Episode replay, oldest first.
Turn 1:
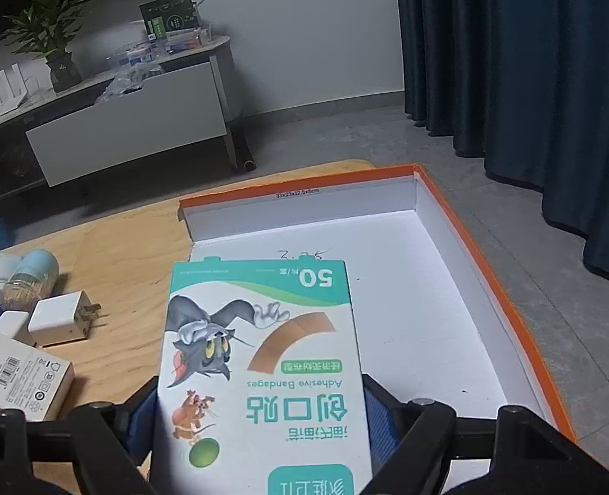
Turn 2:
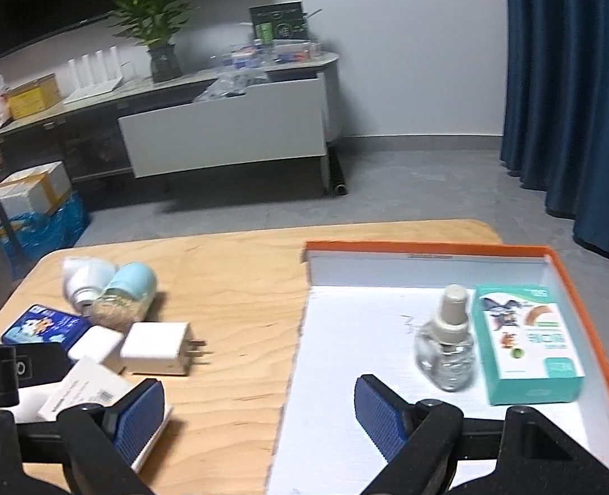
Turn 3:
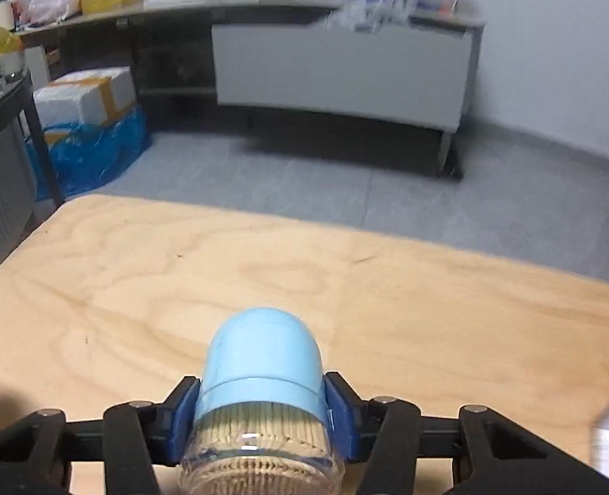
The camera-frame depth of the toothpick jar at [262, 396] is 10.1 centimetres.
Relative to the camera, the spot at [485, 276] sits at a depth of 22.8 centimetres.
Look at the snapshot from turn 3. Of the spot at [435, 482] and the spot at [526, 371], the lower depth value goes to the spot at [435, 482].
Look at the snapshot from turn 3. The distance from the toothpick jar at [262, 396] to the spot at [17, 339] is 15.7 centimetres.
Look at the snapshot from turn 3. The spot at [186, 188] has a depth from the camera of 99.3 centimetres.
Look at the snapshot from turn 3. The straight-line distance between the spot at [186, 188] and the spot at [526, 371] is 93.1 centimetres.
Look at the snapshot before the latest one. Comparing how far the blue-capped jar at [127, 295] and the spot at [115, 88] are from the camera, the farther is the spot at [115, 88].
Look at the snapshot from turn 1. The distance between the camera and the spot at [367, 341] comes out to 26.9 centimetres.
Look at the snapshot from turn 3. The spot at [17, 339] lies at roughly 17.7 centimetres from the camera.
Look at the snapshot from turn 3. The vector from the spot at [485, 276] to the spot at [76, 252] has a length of 24.8 centimetres.
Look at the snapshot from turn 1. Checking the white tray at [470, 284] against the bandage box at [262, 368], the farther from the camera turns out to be the white tray.
